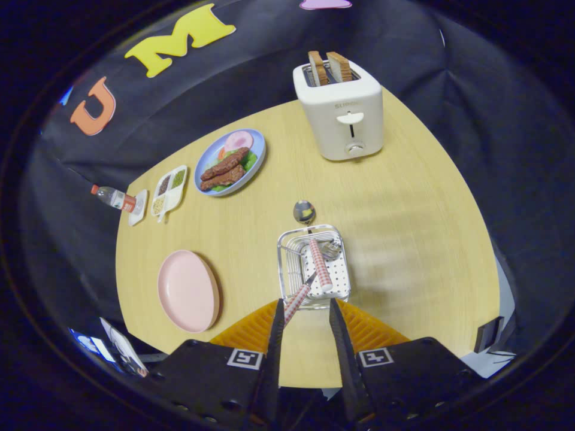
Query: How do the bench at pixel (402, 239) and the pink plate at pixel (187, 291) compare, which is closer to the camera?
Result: bench
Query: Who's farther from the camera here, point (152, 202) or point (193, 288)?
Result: point (152, 202)
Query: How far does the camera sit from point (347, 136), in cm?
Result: 26.8
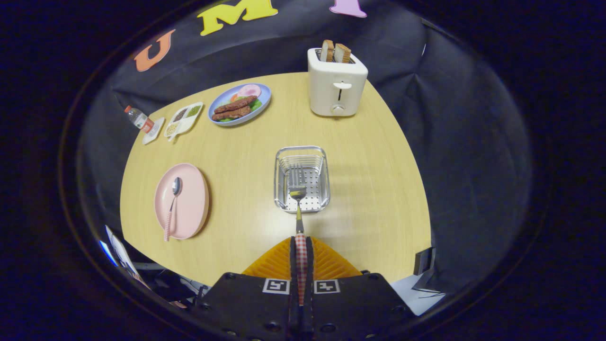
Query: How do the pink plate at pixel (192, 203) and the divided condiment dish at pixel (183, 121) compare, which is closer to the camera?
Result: pink plate
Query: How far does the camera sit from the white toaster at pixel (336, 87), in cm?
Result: 26.6
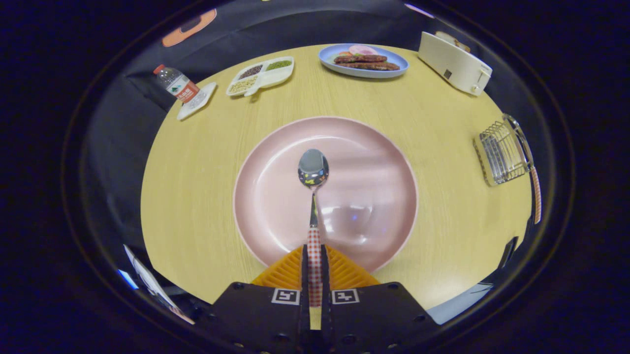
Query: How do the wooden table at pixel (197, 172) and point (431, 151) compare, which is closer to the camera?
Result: point (431, 151)
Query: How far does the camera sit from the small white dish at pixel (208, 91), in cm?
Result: 27.7
